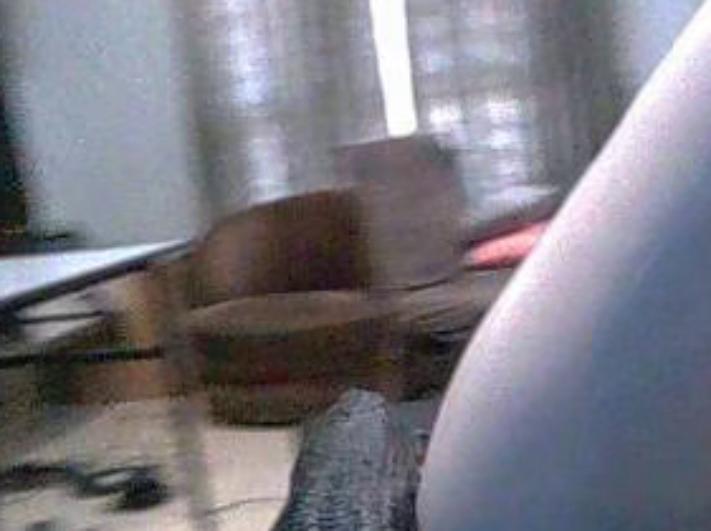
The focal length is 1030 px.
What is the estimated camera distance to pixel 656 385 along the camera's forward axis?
62 mm

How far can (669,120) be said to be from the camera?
0.065 metres

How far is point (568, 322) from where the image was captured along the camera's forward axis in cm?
6.5

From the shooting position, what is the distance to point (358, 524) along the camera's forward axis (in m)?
0.069

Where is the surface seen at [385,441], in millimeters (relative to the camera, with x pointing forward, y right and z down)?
(82, 2, 14)

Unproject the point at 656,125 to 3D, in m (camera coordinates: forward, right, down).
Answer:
(0.066, 0.019, -0.009)

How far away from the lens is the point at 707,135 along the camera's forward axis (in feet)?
0.205

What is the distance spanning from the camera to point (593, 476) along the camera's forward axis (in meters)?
0.063

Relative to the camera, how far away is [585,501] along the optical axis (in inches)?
2.49

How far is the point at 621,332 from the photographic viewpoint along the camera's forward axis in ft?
0.205

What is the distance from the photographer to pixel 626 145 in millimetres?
68
